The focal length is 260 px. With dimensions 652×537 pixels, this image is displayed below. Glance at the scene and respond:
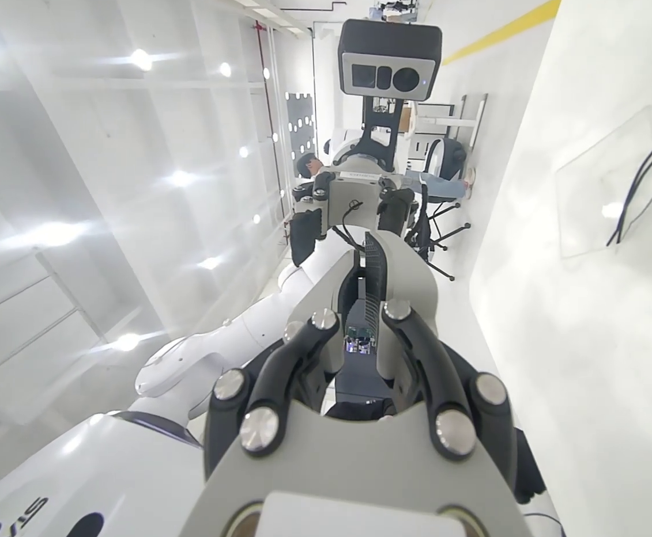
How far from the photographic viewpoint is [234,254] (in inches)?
217.03

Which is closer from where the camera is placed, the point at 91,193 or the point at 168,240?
the point at 91,193

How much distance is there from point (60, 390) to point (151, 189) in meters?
2.780

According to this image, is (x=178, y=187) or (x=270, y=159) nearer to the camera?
(x=178, y=187)

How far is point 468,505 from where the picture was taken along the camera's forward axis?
0.050 metres

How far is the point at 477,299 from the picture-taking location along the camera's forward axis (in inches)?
17.94

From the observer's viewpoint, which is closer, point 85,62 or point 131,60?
point 85,62

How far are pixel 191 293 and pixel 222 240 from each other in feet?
3.569

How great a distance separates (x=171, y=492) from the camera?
354 millimetres

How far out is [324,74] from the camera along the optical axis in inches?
216.23

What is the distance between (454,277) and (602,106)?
266.7 cm

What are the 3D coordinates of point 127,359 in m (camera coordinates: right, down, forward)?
(-2.981, 1.354, 4.544)

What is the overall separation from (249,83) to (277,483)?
266.06 inches

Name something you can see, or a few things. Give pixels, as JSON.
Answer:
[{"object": "zip tie", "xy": [349, 236]}]

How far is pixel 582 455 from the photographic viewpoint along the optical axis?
8.77 inches

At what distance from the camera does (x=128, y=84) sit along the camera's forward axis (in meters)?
3.602

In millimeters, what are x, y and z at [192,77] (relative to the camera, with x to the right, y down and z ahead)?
(-2180, -3201, 4357)

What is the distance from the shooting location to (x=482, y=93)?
2.088 meters
